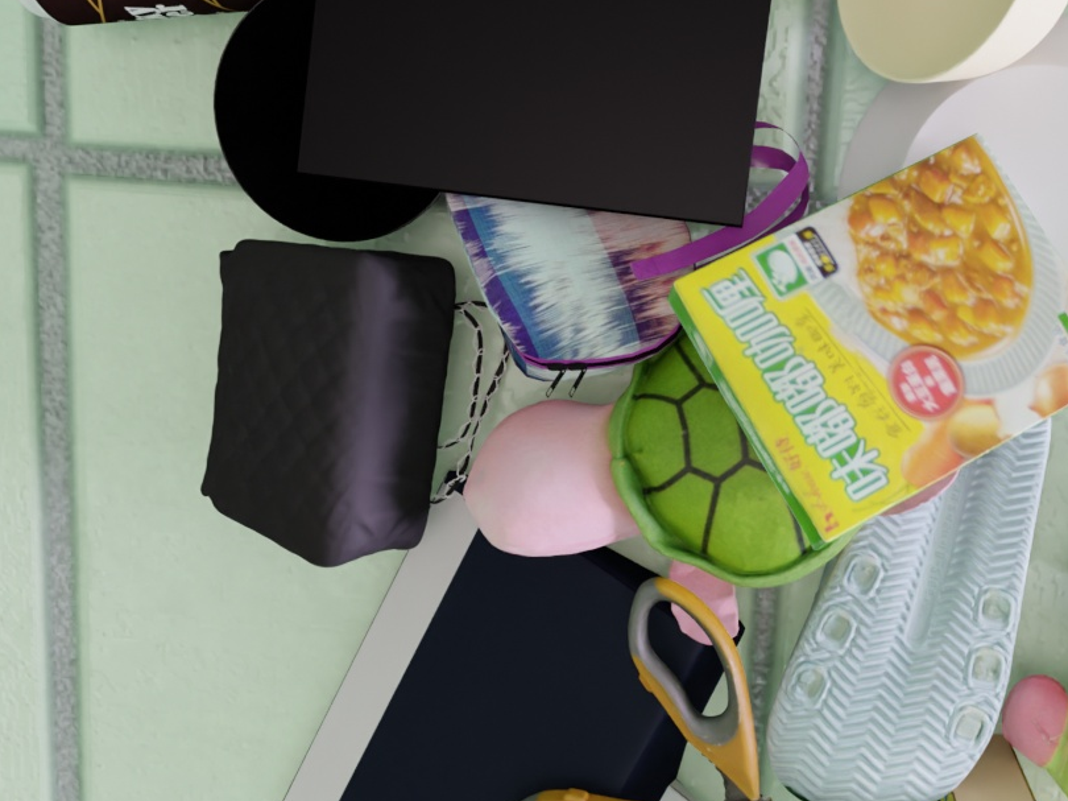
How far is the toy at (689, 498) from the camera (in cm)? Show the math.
Edge pixels: (571, 401), (734, 633)
Physical size ~ 13.8 cm
Size in the image = sqrt((734 - 571)**2 + (633 - 401)**2) = 284 px
Focal length ~ 1210 px
Depth = focal length * physical size / size in the image = 1210 * 13.8 / 284 = 58.8 cm
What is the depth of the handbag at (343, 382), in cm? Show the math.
Edge pixels: (327, 245), (327, 567)
Physical size ~ 16.6 cm
Size in the image = 567 - 245 = 322 px
Depth = focal length * physical size / size in the image = 1210 * 16.6 / 322 = 62.4 cm
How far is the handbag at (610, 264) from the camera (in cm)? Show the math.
Edge pixels: (461, 241), (811, 186)
Physical size ~ 17.3 cm
Size in the image = sqrt((811 - 461)**2 + (241 - 186)**2) = 354 px
Depth = focal length * physical size / size in the image = 1210 * 17.3 / 354 = 59.1 cm
